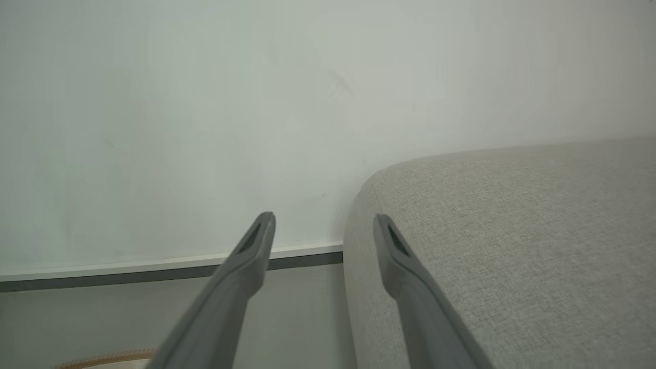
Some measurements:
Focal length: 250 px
Q1. distance from camera to the spot at 90,110?
A. 80.4 cm
B. 10.7 cm
C. 41.0 cm
D. 20.9 cm
A1. C

Q2. how far behind the spot at 478,189, depth-wise, is the spot at 501,72?
A. 16.7 cm
B. 23.9 cm
A2. A

Q3. How far back from the lens is the spot at 472,37?
A. 20.6 cm
B. 38.8 cm
A3. B

Q4. Tell me the distance from the camera to the spot at 327,134.
A. 46.6 cm
B. 21.9 cm
A4. A

Q5. Is the spot at 537,298 nearer to the camera than the spot at 533,195, or the other way round?
A. the spot at 537,298
B. the spot at 533,195
A5. A

